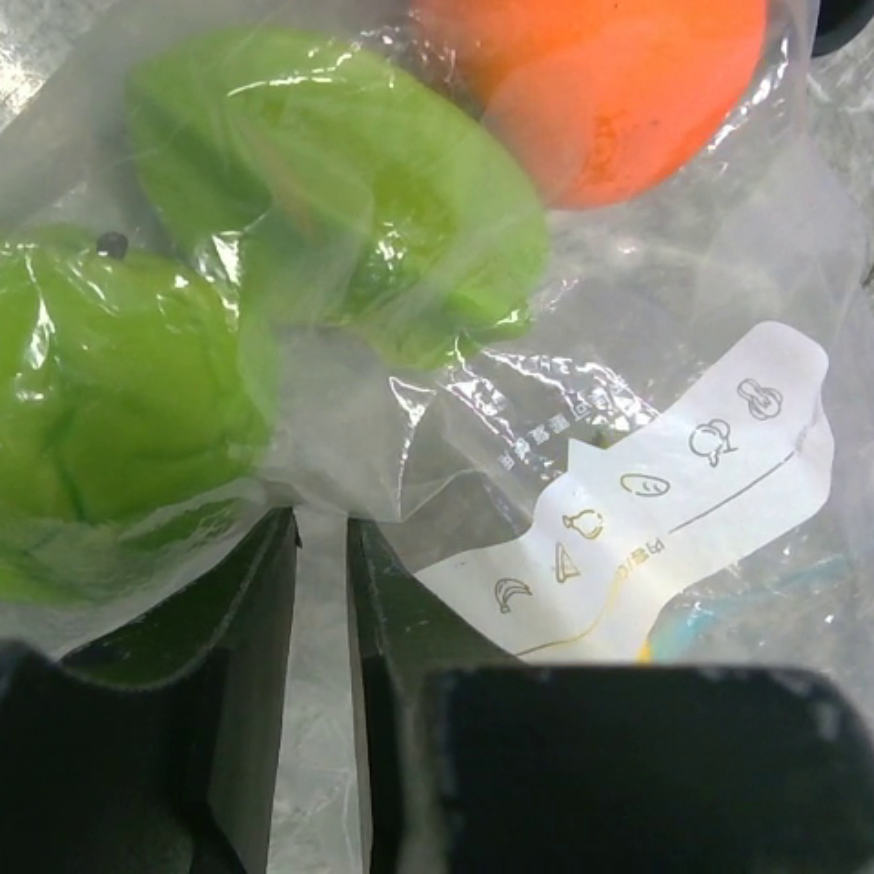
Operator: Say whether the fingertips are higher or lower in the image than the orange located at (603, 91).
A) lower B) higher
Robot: A) lower
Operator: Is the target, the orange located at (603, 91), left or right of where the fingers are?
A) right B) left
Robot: A) right
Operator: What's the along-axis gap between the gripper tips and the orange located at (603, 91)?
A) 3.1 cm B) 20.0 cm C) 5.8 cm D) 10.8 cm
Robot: C) 5.8 cm
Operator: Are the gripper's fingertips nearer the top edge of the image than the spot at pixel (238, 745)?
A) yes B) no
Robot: A) yes
